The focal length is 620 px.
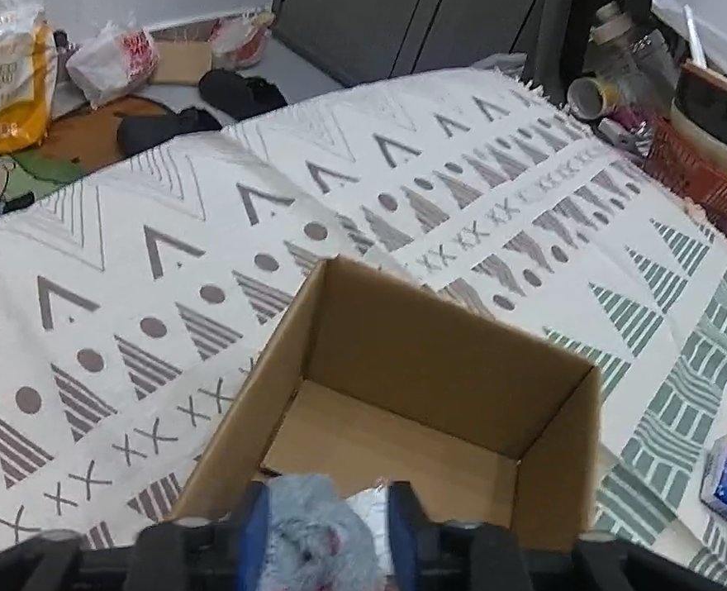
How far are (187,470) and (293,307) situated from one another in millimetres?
107

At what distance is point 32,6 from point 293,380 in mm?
1022

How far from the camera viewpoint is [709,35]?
690 mm

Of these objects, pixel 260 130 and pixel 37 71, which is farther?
pixel 37 71

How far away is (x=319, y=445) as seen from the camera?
32.7 centimetres

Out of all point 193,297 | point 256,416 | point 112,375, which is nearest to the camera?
point 256,416

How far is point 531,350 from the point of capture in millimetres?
299

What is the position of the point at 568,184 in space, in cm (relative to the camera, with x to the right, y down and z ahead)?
(20.4, -11.2, 58.4)

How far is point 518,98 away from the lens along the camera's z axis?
0.68m

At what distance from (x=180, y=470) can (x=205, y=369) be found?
67 mm

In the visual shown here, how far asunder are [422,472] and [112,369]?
7.26 inches

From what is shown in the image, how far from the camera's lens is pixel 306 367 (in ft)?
1.15

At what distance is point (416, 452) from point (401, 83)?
42.9 centimetres

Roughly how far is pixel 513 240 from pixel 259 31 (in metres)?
1.18

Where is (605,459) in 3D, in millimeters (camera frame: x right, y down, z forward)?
(154, 101, 358)

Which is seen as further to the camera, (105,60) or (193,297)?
(105,60)

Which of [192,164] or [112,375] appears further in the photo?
[192,164]

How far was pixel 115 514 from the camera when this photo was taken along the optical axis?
272 millimetres

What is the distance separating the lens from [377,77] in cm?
148.2

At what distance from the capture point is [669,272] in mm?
541

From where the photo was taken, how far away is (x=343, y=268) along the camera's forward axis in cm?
30.7

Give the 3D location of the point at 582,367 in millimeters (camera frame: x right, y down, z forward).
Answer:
(110, 34, 294)

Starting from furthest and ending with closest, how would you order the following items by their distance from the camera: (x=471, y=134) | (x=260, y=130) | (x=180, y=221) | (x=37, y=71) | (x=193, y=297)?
(x=37, y=71) → (x=471, y=134) → (x=260, y=130) → (x=180, y=221) → (x=193, y=297)
